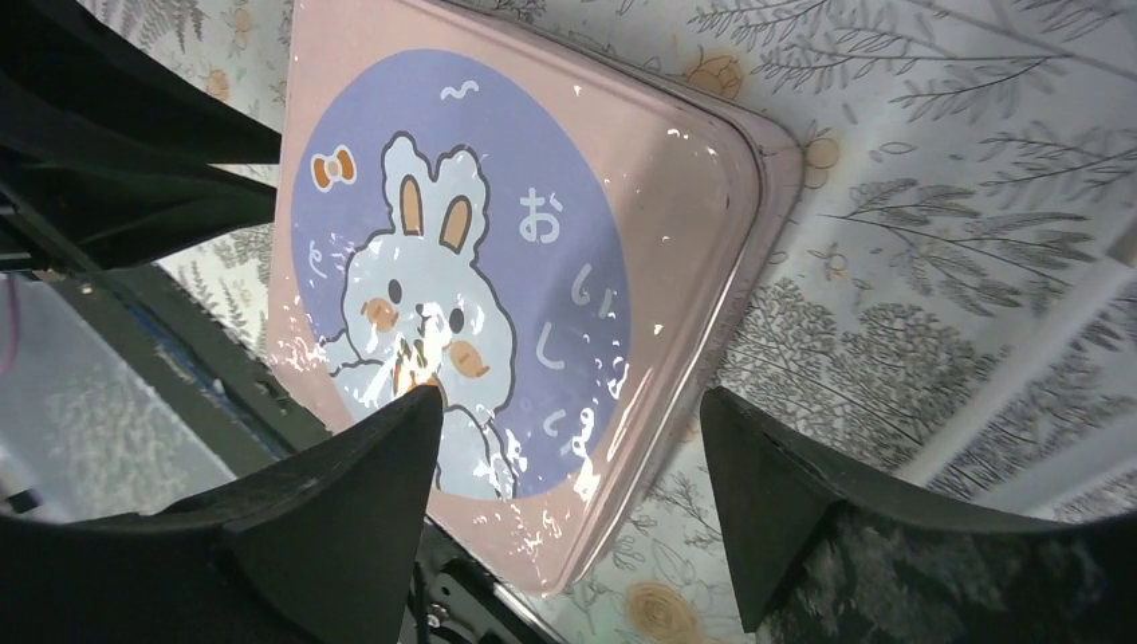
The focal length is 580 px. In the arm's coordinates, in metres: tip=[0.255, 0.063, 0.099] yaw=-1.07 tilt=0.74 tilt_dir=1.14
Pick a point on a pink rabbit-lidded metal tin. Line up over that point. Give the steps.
Pink rabbit-lidded metal tin: at (534, 204)
Spot straight below the gripper: (617, 364)
Offset right in the image: about -0.030 m
Offset up in the image: about 0.046 m
Image right, in the arm's axes = (cos(yaw), sin(yaw)) = (cos(-1.07), sin(-1.07)) = (0.480, -0.877)
Image up, in the arm's axes = (-sin(yaw), cos(yaw)) = (0.877, 0.480)
Move = offset right * image right + offset up * image up = -0.030 * (0.480, -0.877) + 0.046 * (0.877, 0.480) = (0.026, 0.048) m
Goal = tip + move = (0.255, 0.063) + (0.026, 0.048) = (0.281, 0.111) m
Length of the move = sqrt(0.026^2 + 0.048^2) = 0.055 m
Already lined up (within 0.02 m)? 0.055 >= 0.02, so no
